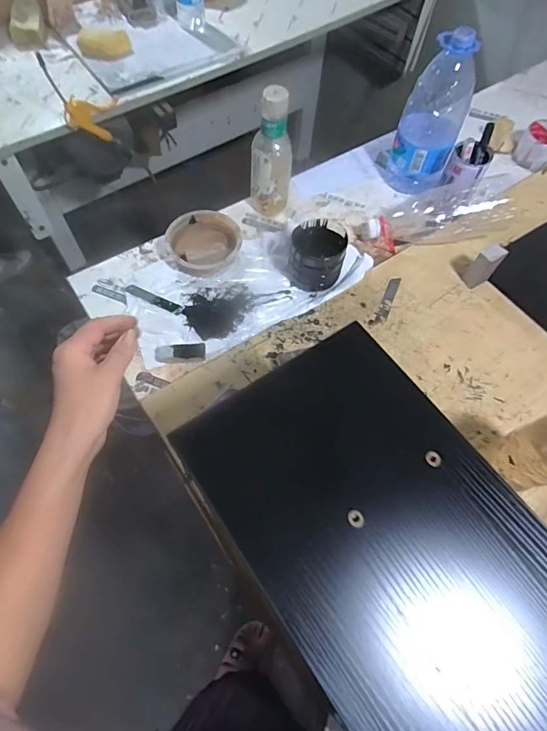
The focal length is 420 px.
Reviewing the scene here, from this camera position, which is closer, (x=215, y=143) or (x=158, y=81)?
(x=158, y=81)

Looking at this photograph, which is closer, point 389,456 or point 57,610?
point 389,456

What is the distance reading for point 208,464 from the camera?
63.0 centimetres

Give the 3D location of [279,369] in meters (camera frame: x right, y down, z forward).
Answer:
(0.009, 0.007, 0.633)

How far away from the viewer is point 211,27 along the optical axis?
1.102m

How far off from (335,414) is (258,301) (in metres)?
0.237

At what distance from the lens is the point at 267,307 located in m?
0.704

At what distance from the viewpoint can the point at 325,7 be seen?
1205 mm

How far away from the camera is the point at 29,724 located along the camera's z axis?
37.14 inches

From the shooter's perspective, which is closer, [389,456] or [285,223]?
[389,456]

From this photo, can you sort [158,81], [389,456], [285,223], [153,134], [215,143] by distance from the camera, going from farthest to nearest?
[215,143] > [153,134] > [158,81] > [285,223] > [389,456]

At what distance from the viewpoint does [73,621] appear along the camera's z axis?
3.486 ft

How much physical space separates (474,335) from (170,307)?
502 millimetres

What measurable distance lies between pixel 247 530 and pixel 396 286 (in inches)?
18.64

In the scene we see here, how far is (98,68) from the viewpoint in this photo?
3.240 ft

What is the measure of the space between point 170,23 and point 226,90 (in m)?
0.576

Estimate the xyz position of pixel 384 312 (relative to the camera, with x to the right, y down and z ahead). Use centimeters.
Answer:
(18.4, -8.7, 71.2)

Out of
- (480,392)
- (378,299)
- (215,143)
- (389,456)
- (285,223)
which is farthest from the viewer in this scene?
(215,143)

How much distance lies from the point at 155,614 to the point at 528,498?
100.4 centimetres

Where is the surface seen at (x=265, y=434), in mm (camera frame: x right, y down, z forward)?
(-13, 106, 632)

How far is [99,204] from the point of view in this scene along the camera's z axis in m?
1.872

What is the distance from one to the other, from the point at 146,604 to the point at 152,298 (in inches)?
35.18

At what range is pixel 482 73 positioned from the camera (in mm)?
1482
